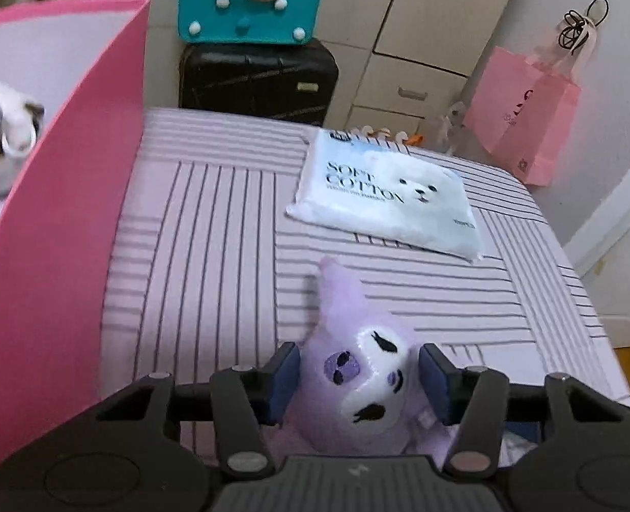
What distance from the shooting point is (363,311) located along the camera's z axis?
15.6 centimetres

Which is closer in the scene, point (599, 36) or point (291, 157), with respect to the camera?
point (291, 157)

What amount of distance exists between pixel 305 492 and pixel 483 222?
0.303m

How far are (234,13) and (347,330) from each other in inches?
30.43

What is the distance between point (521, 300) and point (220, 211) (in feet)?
0.744

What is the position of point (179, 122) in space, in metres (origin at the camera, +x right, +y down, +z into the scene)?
(-0.115, -0.111, 0.291)

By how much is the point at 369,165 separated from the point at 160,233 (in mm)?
157

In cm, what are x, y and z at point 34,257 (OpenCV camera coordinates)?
(-8.4, 0.0, 9.0)

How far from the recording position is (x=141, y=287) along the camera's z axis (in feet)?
0.629

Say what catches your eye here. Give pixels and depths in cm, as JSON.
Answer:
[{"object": "black suitcase", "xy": [257, 82], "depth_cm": 76.1}, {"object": "purple plush toy", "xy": [367, 382], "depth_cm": 13.2}, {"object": "pink paper bag", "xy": [530, 112], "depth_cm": 73.1}, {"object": "pink box", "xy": [46, 234], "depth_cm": 10.0}, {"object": "teal bag", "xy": [252, 0], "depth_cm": 65.4}]

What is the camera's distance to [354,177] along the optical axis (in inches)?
10.25

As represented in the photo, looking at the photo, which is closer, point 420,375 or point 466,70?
point 420,375

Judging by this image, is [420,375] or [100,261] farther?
[100,261]

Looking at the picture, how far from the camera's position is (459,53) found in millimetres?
990

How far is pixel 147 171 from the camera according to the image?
0.248 meters

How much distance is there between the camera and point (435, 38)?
94.4 cm

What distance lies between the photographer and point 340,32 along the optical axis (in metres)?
0.910

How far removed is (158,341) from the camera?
0.577ft
